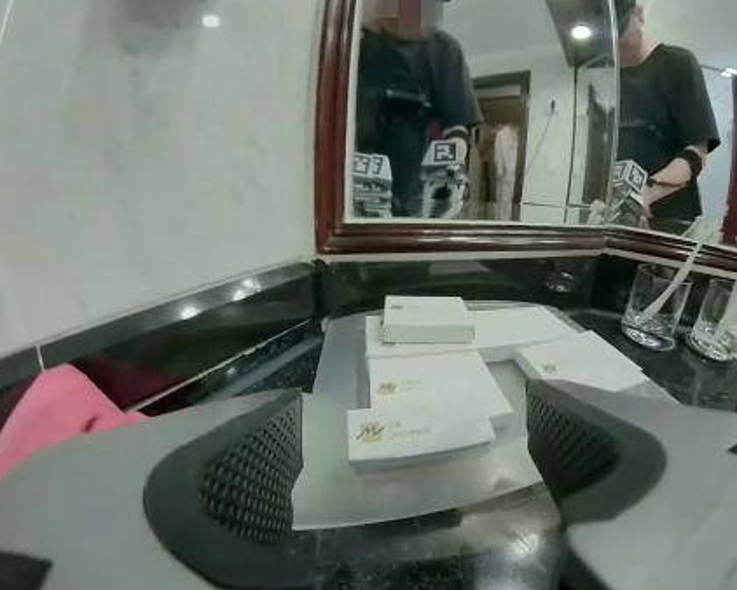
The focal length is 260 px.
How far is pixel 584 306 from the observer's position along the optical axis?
1.062 ft

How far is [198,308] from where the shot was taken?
0.183 meters

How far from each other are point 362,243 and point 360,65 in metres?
0.176

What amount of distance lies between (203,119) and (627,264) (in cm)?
50.3

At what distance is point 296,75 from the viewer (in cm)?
18.0

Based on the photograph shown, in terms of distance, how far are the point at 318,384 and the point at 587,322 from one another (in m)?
0.362

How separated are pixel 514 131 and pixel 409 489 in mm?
332

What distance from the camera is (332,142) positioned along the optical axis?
218 mm

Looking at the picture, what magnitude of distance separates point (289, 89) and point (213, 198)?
110 millimetres

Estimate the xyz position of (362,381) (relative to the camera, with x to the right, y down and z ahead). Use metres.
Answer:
(-0.005, 0.062, 0.189)

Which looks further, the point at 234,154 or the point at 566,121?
the point at 566,121

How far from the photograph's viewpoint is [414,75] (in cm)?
20.2

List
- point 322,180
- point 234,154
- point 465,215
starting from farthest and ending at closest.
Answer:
point 465,215
point 322,180
point 234,154

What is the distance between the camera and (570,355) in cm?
17.1

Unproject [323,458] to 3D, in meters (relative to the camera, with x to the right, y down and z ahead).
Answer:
(-0.028, 0.094, 0.144)

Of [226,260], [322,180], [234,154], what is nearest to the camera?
[234,154]

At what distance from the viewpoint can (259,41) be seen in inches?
5.68

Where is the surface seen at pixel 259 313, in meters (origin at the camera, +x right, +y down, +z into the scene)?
(-0.096, 0.017, 0.230)

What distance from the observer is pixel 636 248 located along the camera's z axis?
248 mm

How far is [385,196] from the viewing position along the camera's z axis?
0.251 metres

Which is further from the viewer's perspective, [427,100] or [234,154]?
[427,100]

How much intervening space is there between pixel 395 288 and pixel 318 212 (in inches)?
4.50
